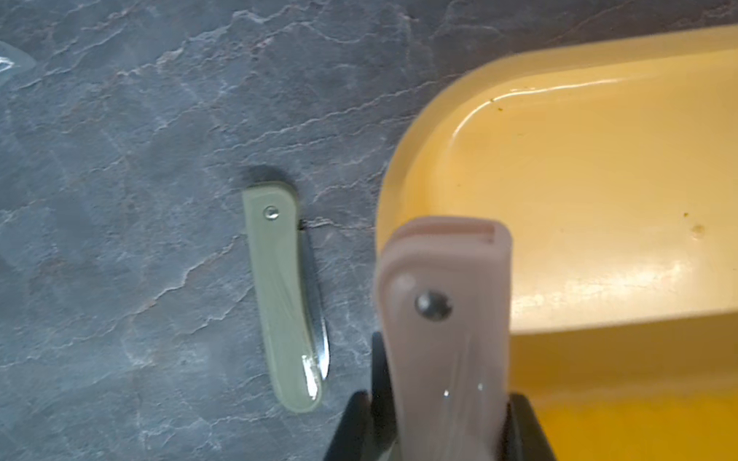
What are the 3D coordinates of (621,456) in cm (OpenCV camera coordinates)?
(9.4, 7.7, 18.4)

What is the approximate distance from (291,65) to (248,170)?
0.045 metres

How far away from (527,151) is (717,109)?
0.076 meters

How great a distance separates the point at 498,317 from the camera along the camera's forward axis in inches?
2.88

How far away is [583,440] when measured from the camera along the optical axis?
19.2 cm

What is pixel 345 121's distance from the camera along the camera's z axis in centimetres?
19.7

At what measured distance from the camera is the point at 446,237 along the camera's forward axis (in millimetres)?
72

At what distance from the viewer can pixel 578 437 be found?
0.194 m

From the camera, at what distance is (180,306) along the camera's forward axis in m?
0.239

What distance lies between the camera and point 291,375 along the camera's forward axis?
0.232m

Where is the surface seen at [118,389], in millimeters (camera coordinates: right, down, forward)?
(-112, 65, 259)

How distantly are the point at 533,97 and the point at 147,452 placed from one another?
0.238 metres

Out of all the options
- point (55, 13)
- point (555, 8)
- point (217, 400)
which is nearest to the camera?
point (555, 8)

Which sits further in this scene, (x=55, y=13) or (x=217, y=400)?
(x=217, y=400)

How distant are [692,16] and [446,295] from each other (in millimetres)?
165

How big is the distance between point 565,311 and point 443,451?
149mm

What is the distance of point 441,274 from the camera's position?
0.072m

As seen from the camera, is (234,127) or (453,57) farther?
(234,127)

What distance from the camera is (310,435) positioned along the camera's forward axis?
25.5cm

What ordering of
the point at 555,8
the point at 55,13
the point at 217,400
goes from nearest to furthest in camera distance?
the point at 555,8 < the point at 55,13 < the point at 217,400

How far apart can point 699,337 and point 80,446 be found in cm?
28.9

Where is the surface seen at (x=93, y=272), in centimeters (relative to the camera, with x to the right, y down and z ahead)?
(-11.7, 1.4, 23.8)

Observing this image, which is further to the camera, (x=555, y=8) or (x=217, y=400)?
(x=217, y=400)
